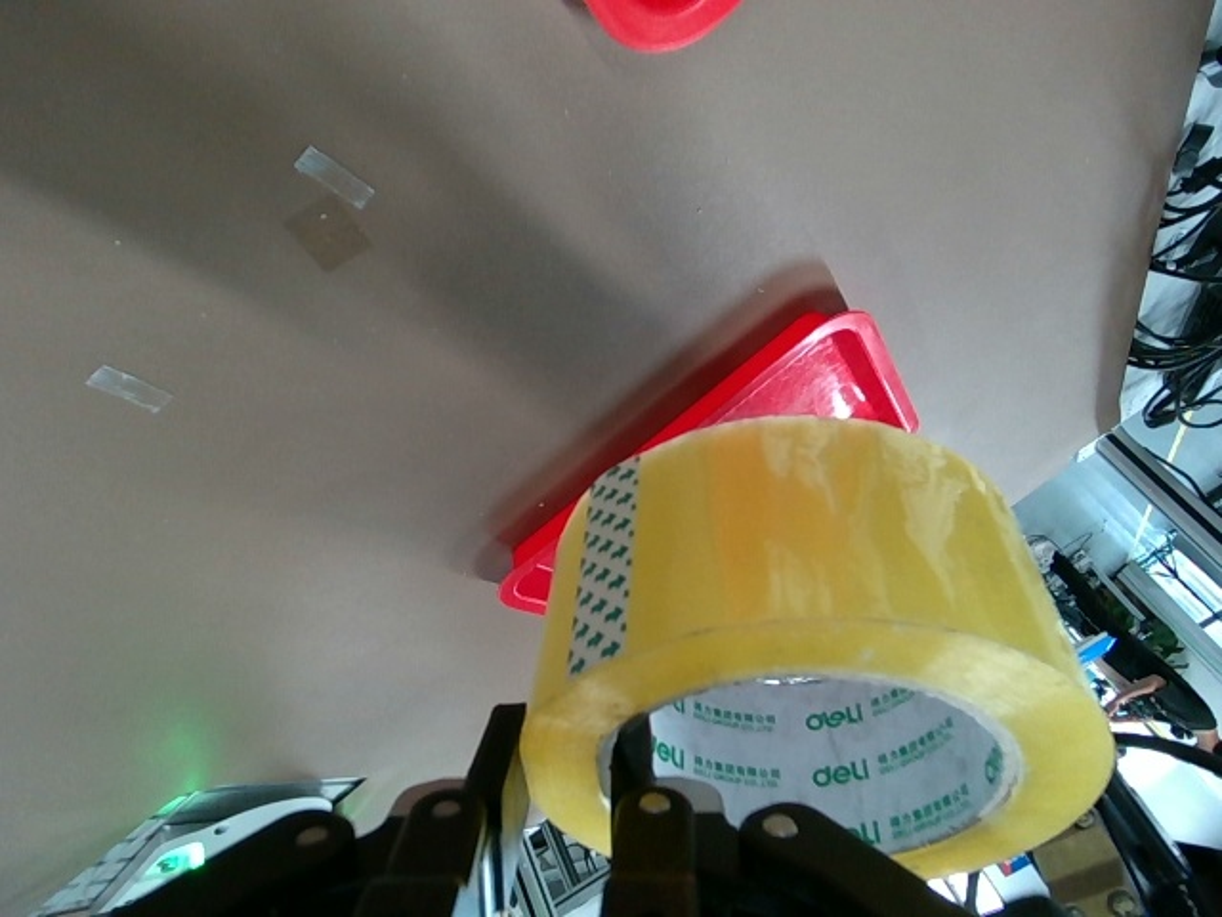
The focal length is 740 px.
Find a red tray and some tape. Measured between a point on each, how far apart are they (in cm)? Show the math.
Red tray: pixel (829, 367), depth ≈ 54.8 cm
Tape: pixel (821, 610), depth ≈ 10.6 cm
Offset in the image plane ≈ 15.9 cm
Depth offset = 54.8 − 10.6 = 44.2 cm
Distance = √(offset in the image plane² + depth offset²) = √(15.9² + 44.2²) = 47.0 cm
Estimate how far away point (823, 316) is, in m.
0.48
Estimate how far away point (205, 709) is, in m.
0.55
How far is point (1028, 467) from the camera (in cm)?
102.6
